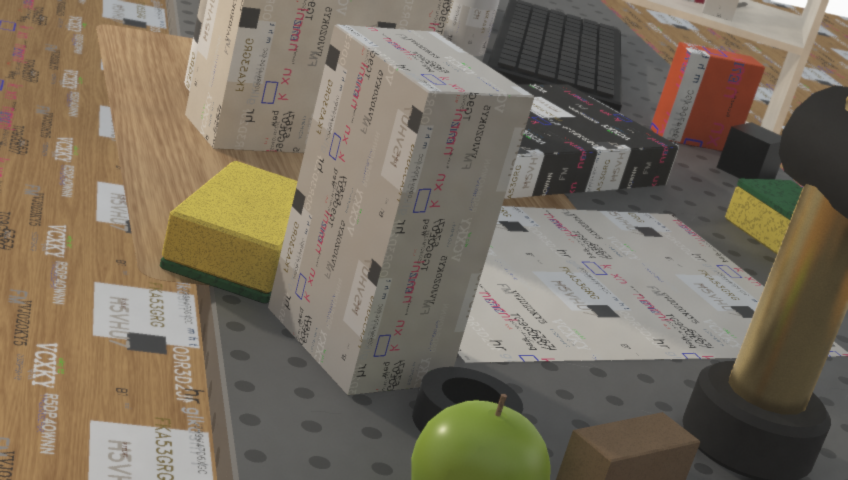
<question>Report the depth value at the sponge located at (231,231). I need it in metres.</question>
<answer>0.762 meters</answer>
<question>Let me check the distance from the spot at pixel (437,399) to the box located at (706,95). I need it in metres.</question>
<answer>0.644 meters</answer>
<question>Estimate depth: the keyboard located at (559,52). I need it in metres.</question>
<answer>1.395 meters</answer>
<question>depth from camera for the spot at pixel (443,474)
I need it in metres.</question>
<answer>0.593 meters</answer>
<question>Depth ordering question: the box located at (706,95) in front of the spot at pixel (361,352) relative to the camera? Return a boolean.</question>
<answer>False</answer>
